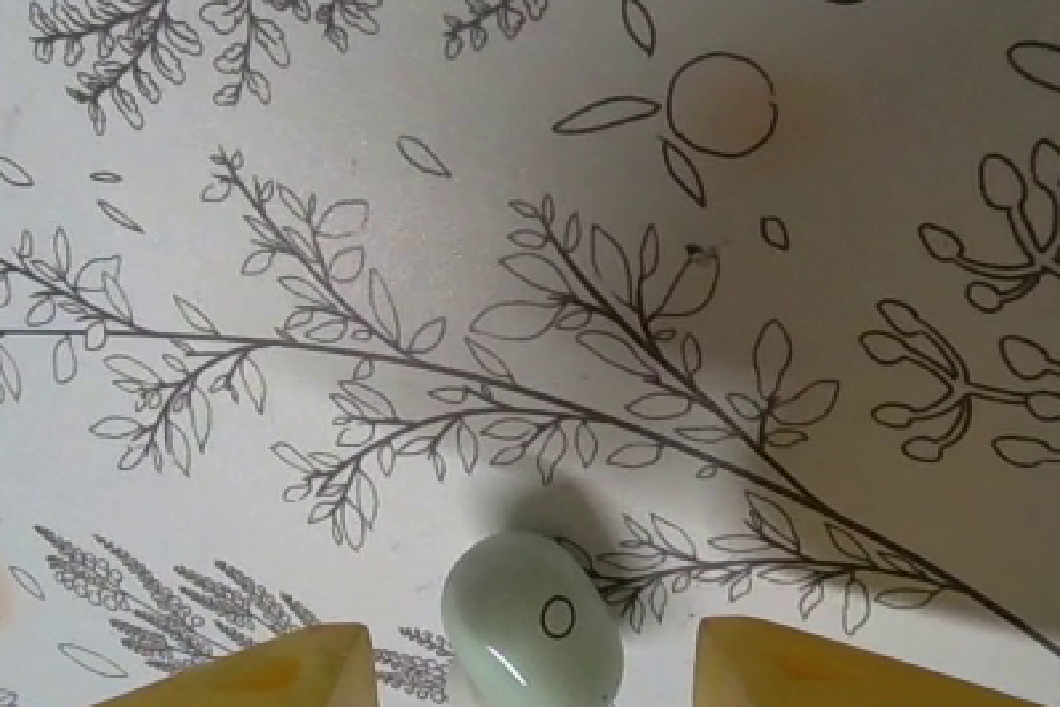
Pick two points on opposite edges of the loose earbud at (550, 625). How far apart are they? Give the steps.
Real size: about 1.5 cm
Edge pixels: (464, 673), (601, 598)
Apparent size = sqrt((601 - 464)^2 + (673 - 598)^2) = 156 px
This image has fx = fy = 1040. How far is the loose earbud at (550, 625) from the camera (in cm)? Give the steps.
Distance from the camera = focal length * real size / apparent size = 1040 * 1.5 / 156 = 10.0 cm
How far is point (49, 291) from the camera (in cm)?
12.0
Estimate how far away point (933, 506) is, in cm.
9.4
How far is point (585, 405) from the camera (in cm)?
10.2
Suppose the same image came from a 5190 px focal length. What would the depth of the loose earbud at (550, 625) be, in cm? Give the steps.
Distance from the camera = focal length * real size / apparent size = 5190 * 1.5 / 156 = 49.9 cm
